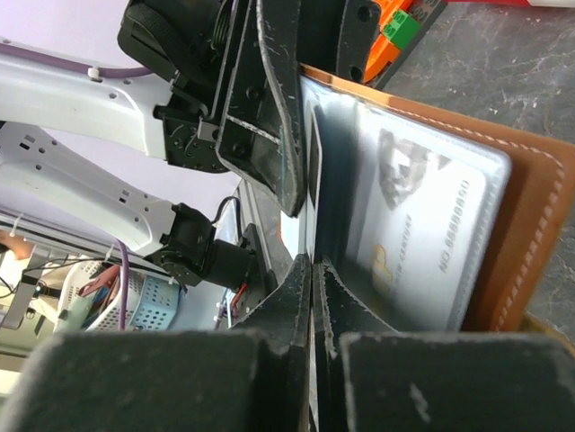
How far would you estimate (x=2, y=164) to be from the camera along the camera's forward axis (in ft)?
1.28

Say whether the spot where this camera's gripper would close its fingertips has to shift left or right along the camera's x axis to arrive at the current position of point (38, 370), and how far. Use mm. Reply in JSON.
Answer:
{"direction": "left", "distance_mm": 31}

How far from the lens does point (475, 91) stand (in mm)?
306

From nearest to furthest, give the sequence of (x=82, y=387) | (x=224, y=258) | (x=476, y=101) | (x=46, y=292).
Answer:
(x=82, y=387), (x=476, y=101), (x=224, y=258), (x=46, y=292)

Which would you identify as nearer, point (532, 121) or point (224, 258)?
point (532, 121)

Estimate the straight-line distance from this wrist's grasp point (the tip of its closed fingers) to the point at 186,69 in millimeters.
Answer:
196

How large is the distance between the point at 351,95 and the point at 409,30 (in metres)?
0.34

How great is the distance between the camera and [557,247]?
0.20m

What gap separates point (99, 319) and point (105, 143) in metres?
0.35

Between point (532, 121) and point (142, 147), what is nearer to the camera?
point (532, 121)

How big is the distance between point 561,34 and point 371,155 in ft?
0.74

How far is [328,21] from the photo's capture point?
0.20m

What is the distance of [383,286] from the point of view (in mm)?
127

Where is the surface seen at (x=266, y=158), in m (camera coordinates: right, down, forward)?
(-0.010, -0.027, 0.187)

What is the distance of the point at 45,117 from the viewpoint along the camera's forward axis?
0.34m

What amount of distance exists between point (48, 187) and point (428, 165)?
432 millimetres

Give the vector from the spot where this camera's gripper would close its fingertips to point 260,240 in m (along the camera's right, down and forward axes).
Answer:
(-0.051, 0.021, 0.465)

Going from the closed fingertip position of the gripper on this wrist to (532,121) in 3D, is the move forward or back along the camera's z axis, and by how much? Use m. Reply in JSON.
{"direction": "forward", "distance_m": 0.097}

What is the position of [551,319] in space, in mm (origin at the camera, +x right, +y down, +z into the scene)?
(137, 54, 190)

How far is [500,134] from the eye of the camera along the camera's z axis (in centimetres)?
8.0

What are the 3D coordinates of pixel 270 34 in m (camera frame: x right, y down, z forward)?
(-0.007, -0.082, 0.176)

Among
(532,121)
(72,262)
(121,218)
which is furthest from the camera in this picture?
(72,262)

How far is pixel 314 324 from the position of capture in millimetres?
83

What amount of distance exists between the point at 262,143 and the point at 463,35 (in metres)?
0.27

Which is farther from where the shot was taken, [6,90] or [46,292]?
[46,292]

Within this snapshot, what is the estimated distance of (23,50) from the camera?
322mm

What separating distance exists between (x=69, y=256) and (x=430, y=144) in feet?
2.91
